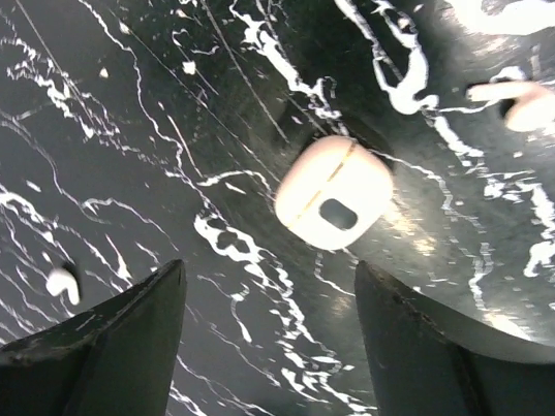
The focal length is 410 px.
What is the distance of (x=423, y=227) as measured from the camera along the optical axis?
0.662 ft

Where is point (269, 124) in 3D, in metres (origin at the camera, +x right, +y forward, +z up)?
(-0.004, 0.197, 0.040)

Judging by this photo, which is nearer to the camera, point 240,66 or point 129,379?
point 129,379

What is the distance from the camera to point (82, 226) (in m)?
0.265

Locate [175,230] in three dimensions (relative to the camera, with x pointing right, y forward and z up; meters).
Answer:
(-0.062, 0.245, -0.014)

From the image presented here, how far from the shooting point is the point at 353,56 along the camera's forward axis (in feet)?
0.566

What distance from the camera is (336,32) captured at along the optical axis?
6.69 inches

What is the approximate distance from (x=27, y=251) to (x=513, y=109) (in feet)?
1.031

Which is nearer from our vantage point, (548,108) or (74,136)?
(548,108)

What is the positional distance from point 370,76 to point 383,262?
9.7cm

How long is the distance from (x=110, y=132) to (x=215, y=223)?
77mm

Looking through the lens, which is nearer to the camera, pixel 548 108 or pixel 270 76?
pixel 548 108

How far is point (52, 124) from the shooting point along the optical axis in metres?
0.231

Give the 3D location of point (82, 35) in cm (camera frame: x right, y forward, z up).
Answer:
(-9.7, 20.0, 8.6)

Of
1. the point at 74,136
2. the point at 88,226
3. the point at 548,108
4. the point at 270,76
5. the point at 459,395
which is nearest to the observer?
the point at 459,395

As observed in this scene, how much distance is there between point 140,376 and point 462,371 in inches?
2.90

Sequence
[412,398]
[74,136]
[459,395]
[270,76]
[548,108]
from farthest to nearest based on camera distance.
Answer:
1. [74,136]
2. [270,76]
3. [548,108]
4. [412,398]
5. [459,395]

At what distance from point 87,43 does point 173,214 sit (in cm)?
9.9

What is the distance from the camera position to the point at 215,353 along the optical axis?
11.47 inches

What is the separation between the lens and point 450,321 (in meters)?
0.089

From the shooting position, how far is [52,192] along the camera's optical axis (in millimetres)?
257

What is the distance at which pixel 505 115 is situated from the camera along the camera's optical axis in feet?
0.551

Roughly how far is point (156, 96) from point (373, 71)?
4.22 inches
